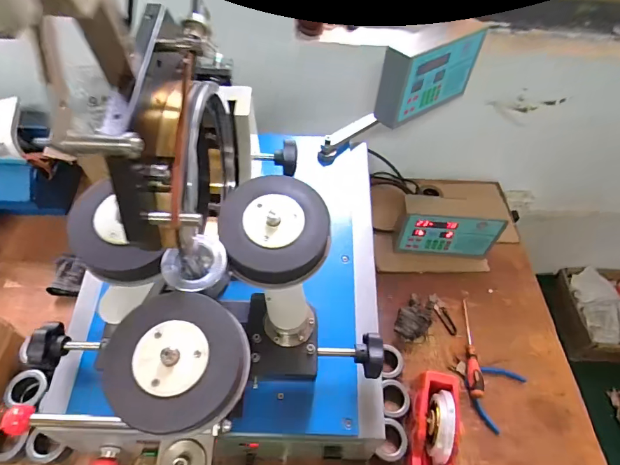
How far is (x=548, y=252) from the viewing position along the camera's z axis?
5.051 feet

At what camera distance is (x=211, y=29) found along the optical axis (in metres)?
0.79

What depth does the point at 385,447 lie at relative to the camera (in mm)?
717

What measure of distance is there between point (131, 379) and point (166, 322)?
6.0 centimetres

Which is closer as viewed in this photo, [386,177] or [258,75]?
[258,75]

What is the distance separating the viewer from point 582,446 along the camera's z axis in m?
0.71

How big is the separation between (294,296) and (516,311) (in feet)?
1.97

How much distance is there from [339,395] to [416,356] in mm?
307

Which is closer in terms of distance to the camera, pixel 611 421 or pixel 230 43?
pixel 230 43

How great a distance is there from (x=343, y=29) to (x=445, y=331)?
68.6 centimetres

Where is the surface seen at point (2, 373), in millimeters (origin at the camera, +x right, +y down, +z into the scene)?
(-563, 258, 713)

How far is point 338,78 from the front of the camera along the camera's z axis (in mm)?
879

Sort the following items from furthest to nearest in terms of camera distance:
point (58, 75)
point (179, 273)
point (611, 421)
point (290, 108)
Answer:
point (611, 421), point (290, 108), point (179, 273), point (58, 75)

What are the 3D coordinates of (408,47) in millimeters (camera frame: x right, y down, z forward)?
(198, -372, 784)

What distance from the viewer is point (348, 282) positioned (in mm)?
657

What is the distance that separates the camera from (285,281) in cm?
45.7

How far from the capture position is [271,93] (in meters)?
0.89

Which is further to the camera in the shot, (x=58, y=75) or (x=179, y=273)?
(x=179, y=273)

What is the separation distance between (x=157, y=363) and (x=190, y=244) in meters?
0.12

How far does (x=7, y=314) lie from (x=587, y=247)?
178.4 centimetres

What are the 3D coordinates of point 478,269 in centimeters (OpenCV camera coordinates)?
(40.9, 8.9, 94.3)

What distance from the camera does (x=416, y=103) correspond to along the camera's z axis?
766 millimetres

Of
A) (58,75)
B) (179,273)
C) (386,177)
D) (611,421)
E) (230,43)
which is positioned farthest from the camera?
(611,421)
